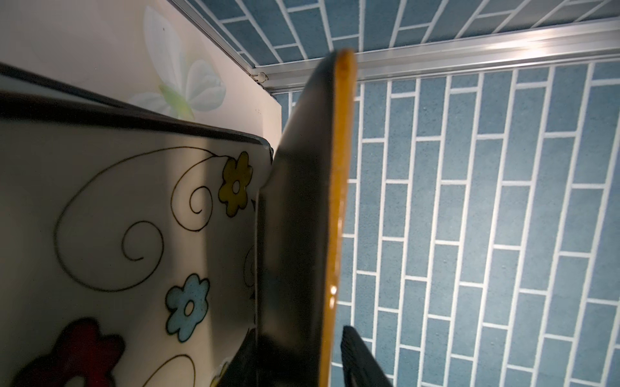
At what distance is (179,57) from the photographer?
157mm

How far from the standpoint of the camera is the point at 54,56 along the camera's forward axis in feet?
0.308

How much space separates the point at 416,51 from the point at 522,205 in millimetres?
261

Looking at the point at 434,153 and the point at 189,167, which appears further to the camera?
the point at 434,153

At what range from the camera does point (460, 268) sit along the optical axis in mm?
353

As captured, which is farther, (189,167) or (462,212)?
(462,212)

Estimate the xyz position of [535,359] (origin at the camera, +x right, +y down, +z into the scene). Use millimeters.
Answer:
(373, 218, 343)

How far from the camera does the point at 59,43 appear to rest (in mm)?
95

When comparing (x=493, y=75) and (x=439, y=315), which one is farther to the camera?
(x=439, y=315)

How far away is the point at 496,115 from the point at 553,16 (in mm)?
103

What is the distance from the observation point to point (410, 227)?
0.364 metres

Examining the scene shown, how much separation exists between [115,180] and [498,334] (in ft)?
1.689

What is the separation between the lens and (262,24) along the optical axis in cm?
26.1

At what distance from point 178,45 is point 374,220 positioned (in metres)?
0.333

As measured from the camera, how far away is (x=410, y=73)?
12.92 inches

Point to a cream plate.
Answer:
(134, 234)

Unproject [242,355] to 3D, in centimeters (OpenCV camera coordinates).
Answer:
(-2.0, 4.6, 7.5)

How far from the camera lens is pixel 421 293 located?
374mm
